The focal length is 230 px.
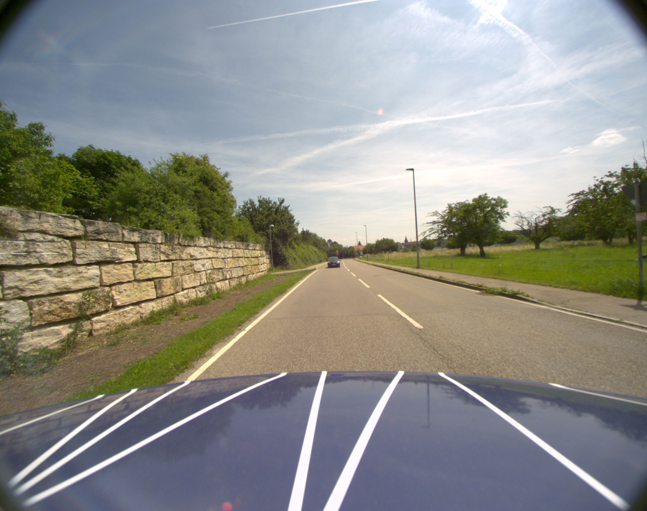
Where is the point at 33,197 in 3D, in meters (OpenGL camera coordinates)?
(-5.86, 1.21, -4.56)

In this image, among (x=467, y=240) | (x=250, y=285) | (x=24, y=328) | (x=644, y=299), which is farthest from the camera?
(x=467, y=240)

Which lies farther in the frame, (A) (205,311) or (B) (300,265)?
(B) (300,265)

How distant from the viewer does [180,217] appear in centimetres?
839

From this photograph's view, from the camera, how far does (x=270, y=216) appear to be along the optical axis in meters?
27.0

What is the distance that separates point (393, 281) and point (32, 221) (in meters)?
13.7

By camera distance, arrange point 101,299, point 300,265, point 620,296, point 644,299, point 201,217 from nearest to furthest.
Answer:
point 101,299 < point 644,299 < point 620,296 < point 201,217 < point 300,265

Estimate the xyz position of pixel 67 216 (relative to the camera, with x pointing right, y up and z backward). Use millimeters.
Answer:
(-6517, 1061, -5752)

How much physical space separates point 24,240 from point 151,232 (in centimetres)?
326

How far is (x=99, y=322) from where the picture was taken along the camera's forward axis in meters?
4.97

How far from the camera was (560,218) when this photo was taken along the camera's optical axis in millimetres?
33649

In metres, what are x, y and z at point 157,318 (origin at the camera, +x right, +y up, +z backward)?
(-4.66, -1.68, -6.33)

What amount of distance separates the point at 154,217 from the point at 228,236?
4.69 metres

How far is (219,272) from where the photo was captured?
10.6 meters

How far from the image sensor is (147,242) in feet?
21.2

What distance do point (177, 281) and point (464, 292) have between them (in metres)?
10.6

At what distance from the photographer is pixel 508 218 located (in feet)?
81.7

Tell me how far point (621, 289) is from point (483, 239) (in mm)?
22482

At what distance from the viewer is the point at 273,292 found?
34.9 ft

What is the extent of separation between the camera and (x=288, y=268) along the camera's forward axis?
87.1 feet

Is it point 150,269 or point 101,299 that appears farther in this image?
point 150,269

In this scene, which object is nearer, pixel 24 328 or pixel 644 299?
pixel 24 328

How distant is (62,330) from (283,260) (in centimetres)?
2202
